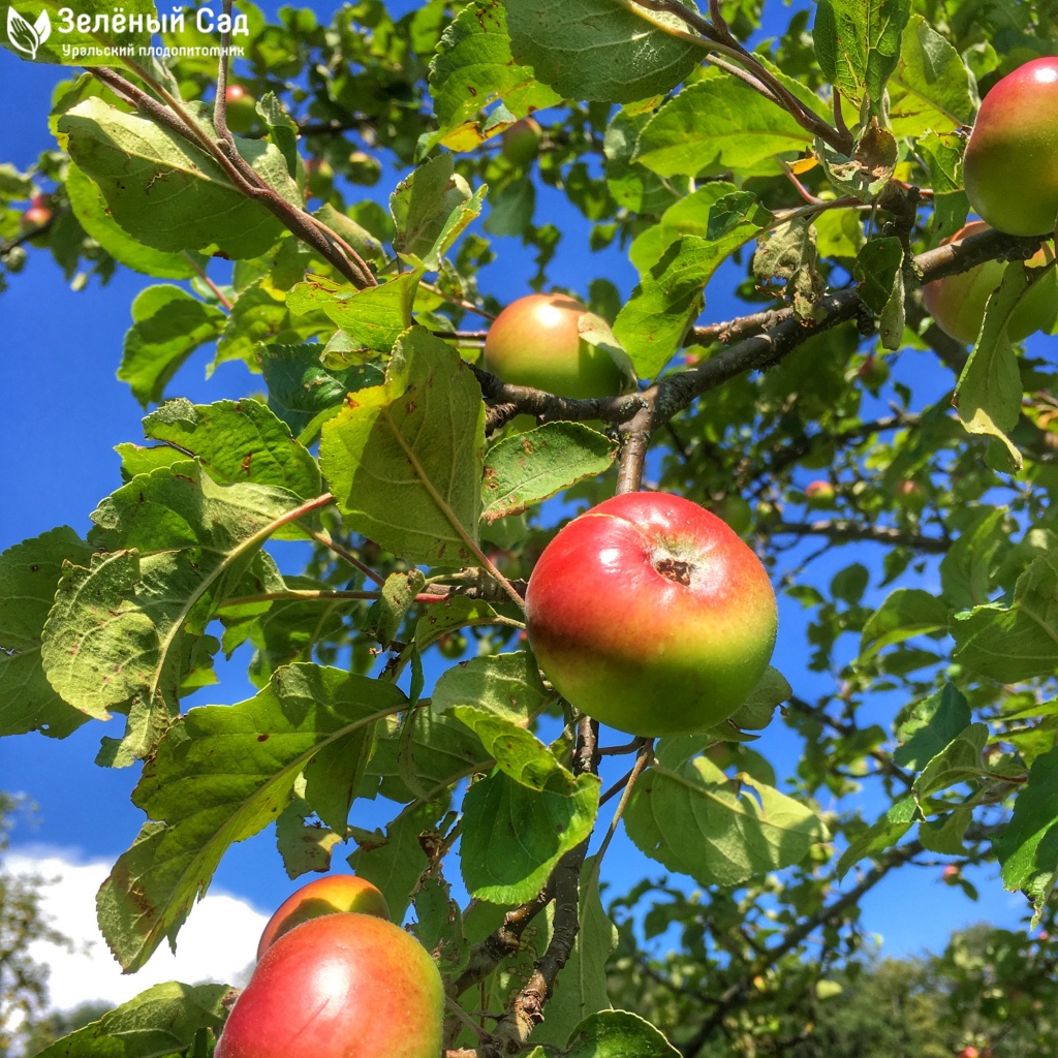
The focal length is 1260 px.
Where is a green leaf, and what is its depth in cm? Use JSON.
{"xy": [230, 791], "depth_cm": 36.4}
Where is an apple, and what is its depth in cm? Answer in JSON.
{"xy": [651, 615], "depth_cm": 32.7}
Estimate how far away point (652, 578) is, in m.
0.33
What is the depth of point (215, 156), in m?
0.41
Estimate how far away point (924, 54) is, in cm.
47.0
